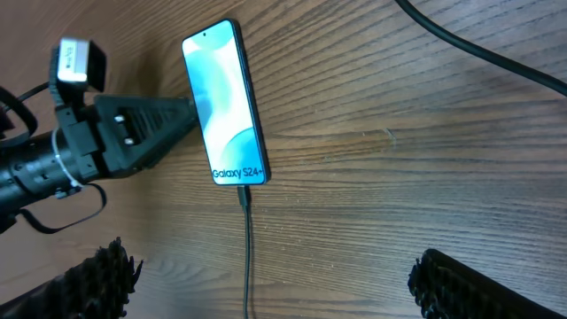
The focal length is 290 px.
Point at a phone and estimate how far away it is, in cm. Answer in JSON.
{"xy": [213, 48], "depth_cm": 27.5}
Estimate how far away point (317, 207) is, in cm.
26.7
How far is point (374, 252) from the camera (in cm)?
24.7
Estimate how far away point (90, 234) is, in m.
0.568
